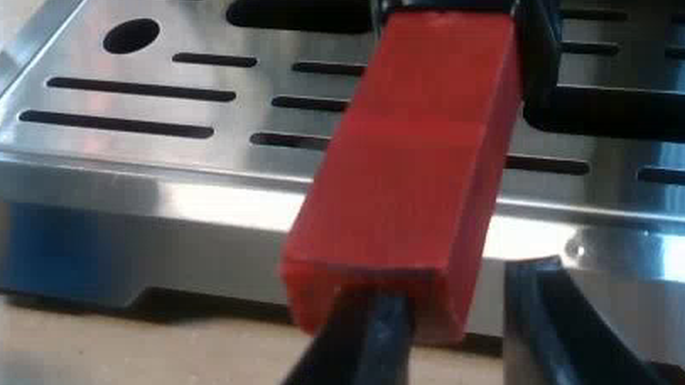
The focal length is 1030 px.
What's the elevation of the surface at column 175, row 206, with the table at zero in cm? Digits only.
5.3
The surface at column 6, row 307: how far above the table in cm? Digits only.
0.0
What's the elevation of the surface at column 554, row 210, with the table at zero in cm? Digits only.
5.6
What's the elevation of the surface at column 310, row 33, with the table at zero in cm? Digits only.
5.7
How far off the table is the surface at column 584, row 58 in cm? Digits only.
5.6
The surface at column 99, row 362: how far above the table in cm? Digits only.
0.0
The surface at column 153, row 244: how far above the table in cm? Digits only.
4.2
